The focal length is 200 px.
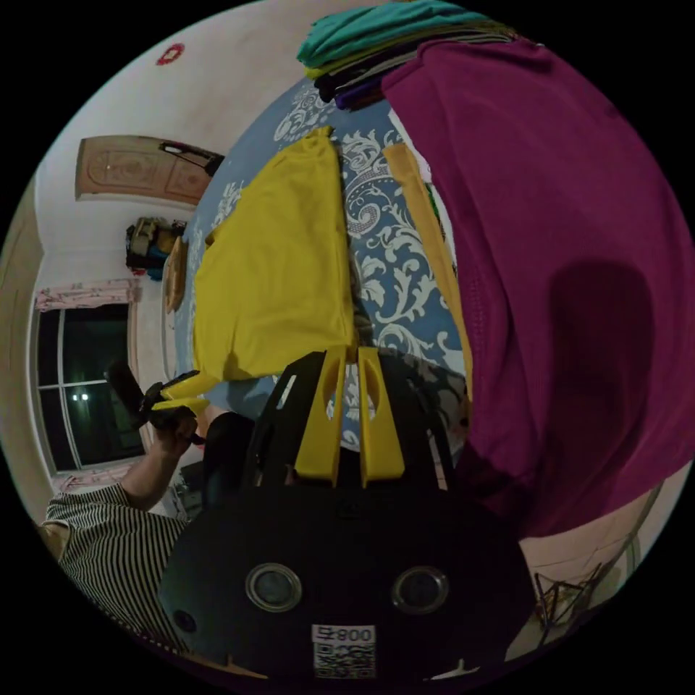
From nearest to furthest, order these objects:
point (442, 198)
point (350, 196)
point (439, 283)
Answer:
1. point (442, 198)
2. point (439, 283)
3. point (350, 196)

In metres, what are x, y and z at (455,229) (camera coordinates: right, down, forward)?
(0.073, -0.088, 0.114)

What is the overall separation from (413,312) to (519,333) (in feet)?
0.459

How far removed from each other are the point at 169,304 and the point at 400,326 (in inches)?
62.92

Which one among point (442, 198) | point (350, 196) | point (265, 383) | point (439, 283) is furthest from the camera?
point (265, 383)

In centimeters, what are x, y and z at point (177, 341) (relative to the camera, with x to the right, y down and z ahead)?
(-134.3, -11.3, 124.0)

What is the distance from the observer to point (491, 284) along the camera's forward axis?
89mm

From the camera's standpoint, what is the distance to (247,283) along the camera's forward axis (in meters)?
0.403

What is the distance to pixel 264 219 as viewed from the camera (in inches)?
14.02

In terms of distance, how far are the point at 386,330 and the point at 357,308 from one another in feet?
0.169

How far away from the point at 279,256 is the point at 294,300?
0.098m

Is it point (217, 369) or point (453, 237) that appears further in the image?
point (217, 369)

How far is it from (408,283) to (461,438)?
17.9cm

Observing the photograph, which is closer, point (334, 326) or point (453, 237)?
point (453, 237)

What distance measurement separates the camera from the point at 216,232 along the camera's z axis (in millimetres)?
571

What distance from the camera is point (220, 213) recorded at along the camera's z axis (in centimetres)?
59.7

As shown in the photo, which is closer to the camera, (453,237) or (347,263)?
(453,237)

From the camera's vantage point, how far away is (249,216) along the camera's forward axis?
40.0cm

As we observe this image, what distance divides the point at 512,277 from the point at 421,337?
134mm

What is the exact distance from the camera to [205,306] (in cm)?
61.1

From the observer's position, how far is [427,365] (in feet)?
0.684

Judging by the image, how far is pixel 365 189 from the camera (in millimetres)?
229

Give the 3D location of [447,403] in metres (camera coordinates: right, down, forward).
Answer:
(0.103, 0.050, 0.197)
